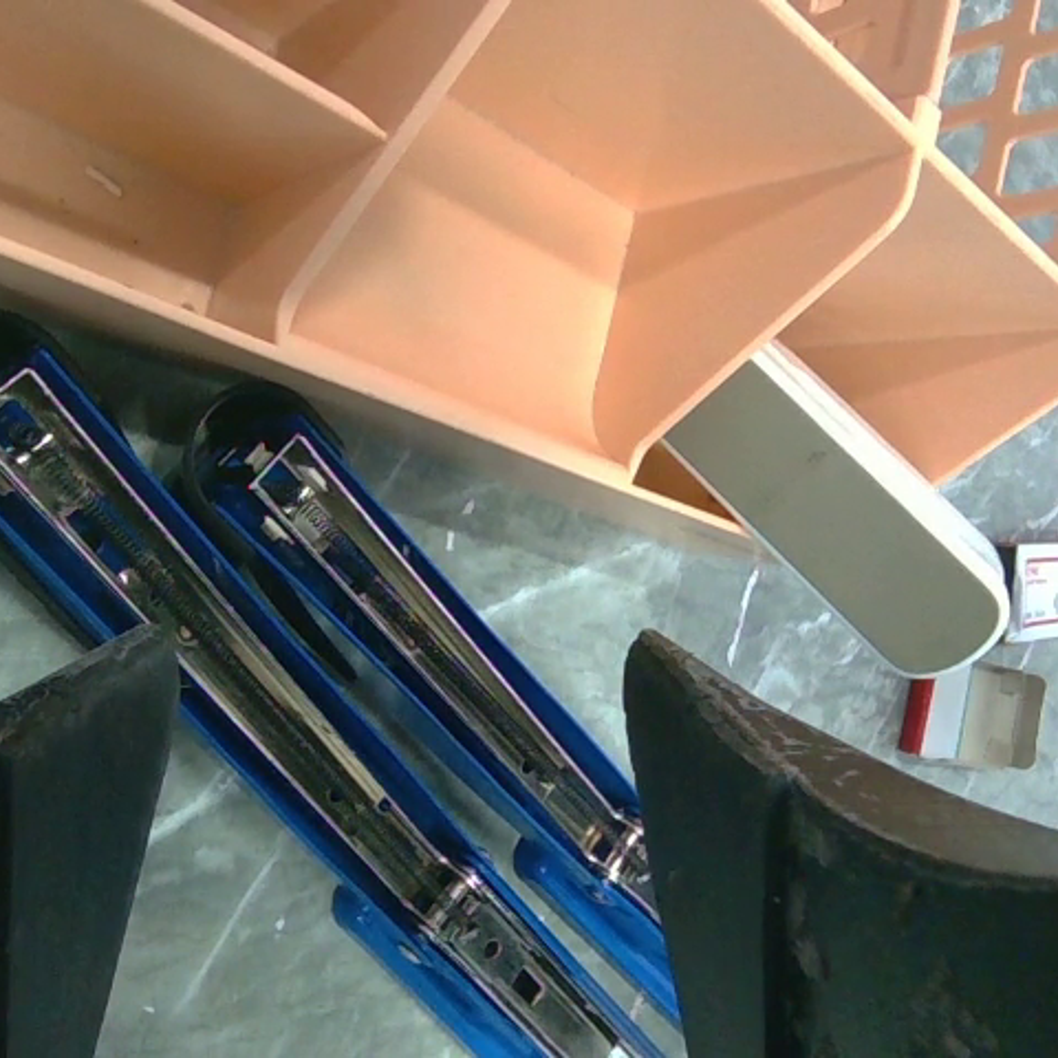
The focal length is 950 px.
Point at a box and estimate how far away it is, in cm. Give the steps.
Location: (1050, 567)
Opposite edges: (1049, 543), (1049, 638)
Size in the image = 638 - 543 = 95 px
Physical size ~ 3.9 cm
Distance = focal length * physical size / size in the image = 950 * 3.9 / 95 = 39.0 cm
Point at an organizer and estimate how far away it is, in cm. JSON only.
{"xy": [472, 210], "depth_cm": 18.1}
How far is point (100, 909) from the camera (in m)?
0.12
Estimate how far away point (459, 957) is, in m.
0.20
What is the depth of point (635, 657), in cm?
14.0
